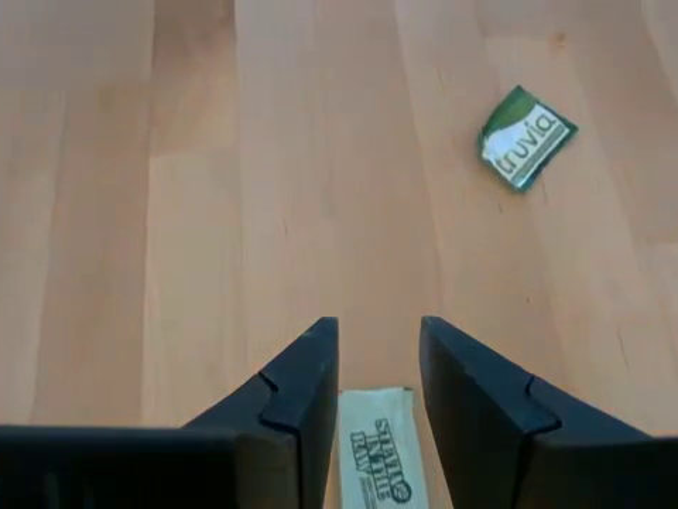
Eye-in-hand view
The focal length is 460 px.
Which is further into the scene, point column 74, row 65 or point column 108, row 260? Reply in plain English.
Point column 74, row 65 is farther.

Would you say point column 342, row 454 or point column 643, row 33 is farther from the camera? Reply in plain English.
Point column 643, row 33.

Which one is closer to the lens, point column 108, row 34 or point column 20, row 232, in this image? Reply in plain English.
Closer: point column 20, row 232

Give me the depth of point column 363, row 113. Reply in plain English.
The depth is 24.4 cm.

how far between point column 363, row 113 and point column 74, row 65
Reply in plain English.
roughly 16.5 cm

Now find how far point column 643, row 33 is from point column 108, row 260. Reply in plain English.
~31.6 cm

